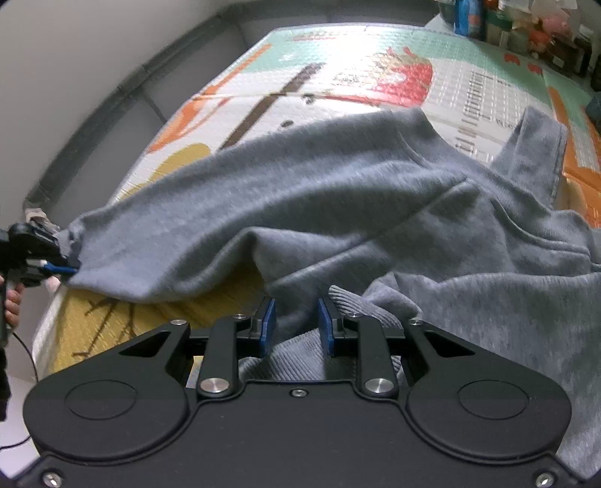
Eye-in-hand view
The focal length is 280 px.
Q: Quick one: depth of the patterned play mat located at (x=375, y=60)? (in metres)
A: ~0.346 m.
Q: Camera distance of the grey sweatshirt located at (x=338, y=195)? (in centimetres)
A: ~18.7 cm.
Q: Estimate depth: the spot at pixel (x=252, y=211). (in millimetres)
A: ~199 mm.
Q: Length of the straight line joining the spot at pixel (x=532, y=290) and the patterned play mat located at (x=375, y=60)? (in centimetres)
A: ~36.6 cm.
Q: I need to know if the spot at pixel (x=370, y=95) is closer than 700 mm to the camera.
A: Yep.
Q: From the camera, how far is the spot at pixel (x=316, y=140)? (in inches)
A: ~9.6 in.
